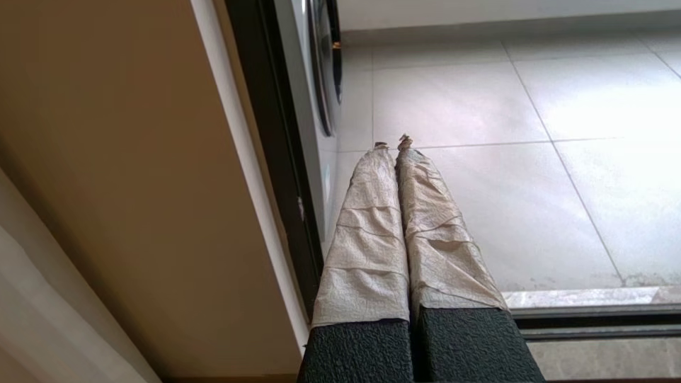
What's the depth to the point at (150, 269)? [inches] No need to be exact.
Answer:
~28 in.
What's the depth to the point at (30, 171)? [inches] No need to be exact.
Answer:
~22 in.
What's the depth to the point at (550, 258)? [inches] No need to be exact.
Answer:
~49 in.
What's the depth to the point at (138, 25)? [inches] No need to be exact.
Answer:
~17 in.
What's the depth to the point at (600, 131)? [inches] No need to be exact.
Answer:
~62 in.
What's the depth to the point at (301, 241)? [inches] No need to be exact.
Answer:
~31 in.
